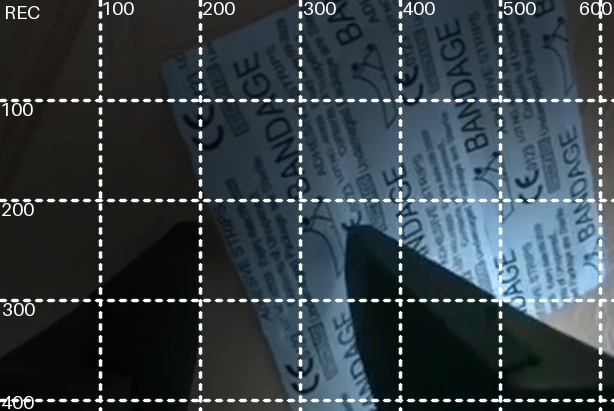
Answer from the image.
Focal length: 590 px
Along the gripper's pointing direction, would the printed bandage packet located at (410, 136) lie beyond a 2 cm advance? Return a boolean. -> false
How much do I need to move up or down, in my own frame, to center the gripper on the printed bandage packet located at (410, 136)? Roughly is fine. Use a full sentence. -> In the eye-in-hand camera, the up/down gap between the gripper's aim and the printed bandage packet located at (410, 136) is 2 cm up.
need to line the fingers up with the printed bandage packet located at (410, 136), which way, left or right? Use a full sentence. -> To line up with the printed bandage packet located at (410, 136), the gripper must shift right.
